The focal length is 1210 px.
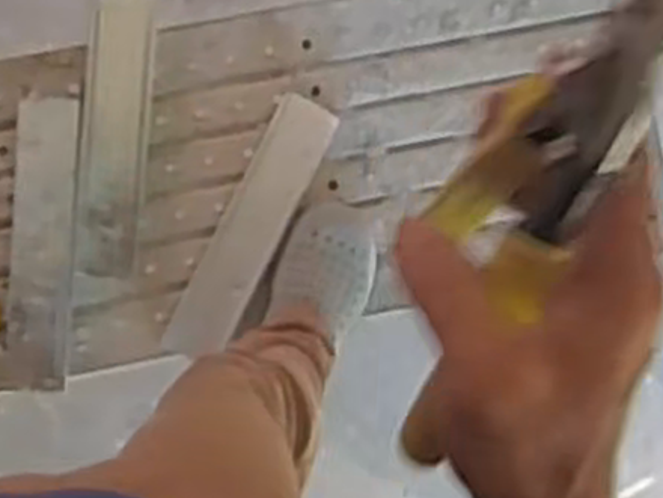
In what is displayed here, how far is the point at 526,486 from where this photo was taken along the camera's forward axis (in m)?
0.398

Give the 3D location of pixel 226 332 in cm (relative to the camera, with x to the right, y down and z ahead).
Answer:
(-12.9, 10.3, 148.7)

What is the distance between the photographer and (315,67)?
155.5 cm

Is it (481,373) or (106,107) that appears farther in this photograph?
(106,107)

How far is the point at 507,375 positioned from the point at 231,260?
112.8 centimetres

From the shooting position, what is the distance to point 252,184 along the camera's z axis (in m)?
1.507

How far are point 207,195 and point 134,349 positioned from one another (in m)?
0.214

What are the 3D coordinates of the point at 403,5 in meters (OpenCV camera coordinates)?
(0.090, -0.310, 1.565)

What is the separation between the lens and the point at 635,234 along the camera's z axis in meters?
0.401

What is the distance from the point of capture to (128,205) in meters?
1.518

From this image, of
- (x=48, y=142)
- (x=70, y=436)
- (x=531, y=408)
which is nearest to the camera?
(x=531, y=408)

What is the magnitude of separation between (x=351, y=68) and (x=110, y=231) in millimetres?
371

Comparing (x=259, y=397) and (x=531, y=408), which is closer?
(x=531, y=408)

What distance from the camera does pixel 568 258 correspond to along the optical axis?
0.392m

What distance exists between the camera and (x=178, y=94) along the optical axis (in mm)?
1504

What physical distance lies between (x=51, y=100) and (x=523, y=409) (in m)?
1.180

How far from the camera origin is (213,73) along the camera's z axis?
1.515 meters

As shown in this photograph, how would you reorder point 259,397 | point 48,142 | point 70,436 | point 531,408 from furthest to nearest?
point 70,436, point 48,142, point 259,397, point 531,408

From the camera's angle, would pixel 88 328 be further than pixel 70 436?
No

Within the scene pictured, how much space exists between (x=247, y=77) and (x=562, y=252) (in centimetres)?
117.2

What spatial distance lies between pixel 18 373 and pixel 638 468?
1272 mm

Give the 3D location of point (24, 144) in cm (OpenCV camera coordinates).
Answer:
(-37.8, -13.0, 147.1)

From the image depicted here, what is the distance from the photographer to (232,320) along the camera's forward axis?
149.2 centimetres
